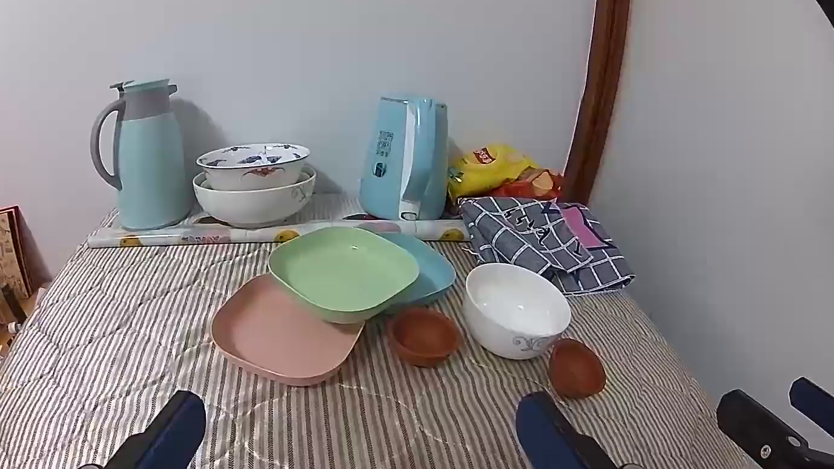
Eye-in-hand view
Edge to edge, the blue kettle located at column 406, row 167 spans one hundred twenty-seven millimetres.
From where the picture was taken, the light green plate located at column 342, row 270 is about four hundred fifteen millimetres away.
